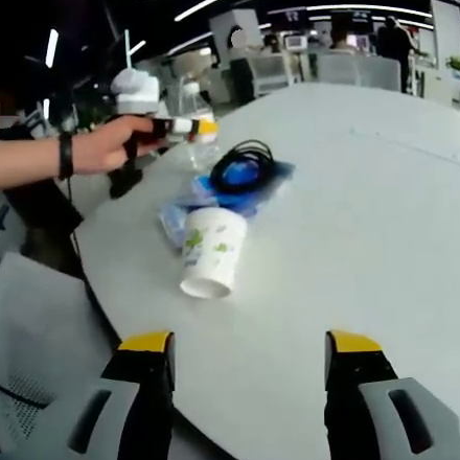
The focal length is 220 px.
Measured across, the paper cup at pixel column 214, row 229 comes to six centimetres.
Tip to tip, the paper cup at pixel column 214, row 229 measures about ten centimetres.
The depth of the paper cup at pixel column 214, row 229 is twenty-two centimetres.
